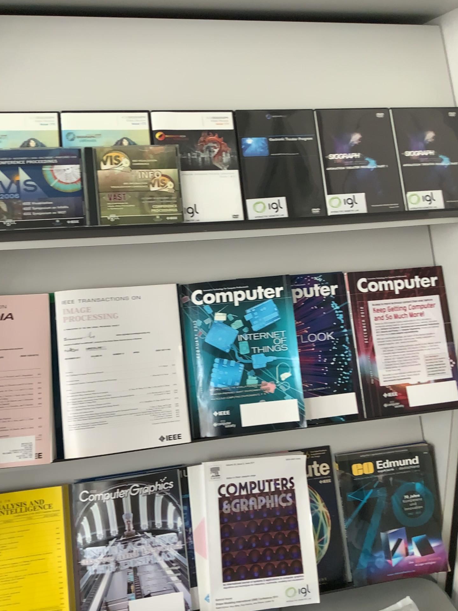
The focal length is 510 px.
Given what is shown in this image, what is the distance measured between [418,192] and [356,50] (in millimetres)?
283

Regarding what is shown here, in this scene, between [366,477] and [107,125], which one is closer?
[107,125]

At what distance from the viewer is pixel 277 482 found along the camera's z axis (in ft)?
3.38

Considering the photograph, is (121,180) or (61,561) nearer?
(121,180)

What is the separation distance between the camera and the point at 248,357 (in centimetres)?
91

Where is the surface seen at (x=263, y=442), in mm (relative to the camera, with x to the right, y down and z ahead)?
(70, 280, 1054)

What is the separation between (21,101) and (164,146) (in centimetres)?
23

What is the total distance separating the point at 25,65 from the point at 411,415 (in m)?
0.98

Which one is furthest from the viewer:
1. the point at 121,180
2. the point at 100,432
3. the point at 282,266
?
the point at 282,266

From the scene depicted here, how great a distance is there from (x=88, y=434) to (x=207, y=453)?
10.7 inches

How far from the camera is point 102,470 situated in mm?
995

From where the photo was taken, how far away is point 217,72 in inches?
33.6

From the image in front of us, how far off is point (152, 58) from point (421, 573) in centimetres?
114

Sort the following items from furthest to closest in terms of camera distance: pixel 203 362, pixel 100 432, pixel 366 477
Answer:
pixel 366 477, pixel 203 362, pixel 100 432

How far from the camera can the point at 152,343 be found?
2.90 ft

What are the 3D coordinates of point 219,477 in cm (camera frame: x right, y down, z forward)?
(-2, 34, 101)

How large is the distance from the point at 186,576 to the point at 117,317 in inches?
20.6

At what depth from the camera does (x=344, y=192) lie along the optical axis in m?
0.85

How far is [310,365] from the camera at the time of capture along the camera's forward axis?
94 centimetres

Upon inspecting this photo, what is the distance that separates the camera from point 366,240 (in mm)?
1013

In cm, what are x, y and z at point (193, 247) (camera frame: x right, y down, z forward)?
(-7, -11, 95)

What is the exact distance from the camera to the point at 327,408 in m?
0.93

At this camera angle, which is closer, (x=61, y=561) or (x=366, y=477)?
(x=61, y=561)
